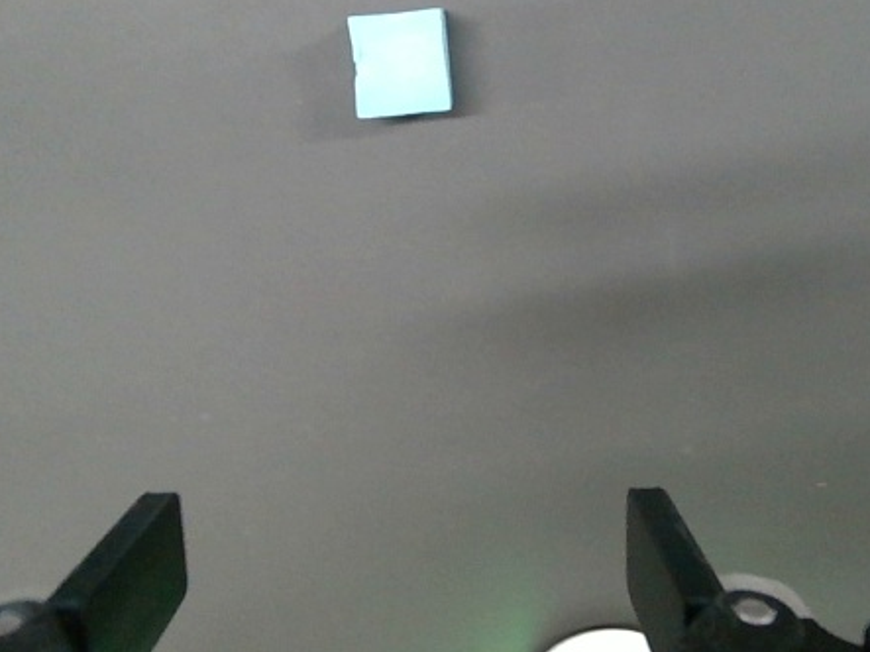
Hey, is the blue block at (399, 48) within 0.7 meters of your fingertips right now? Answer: yep
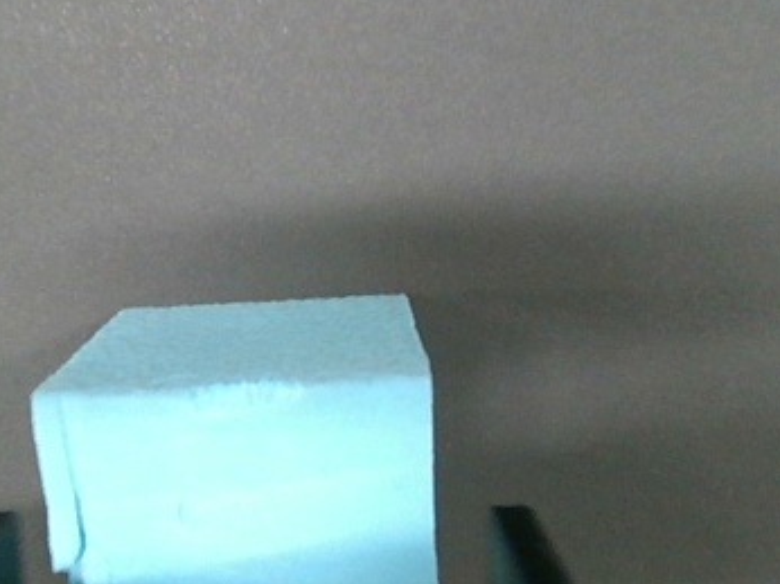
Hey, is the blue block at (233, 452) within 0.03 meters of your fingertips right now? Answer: nope
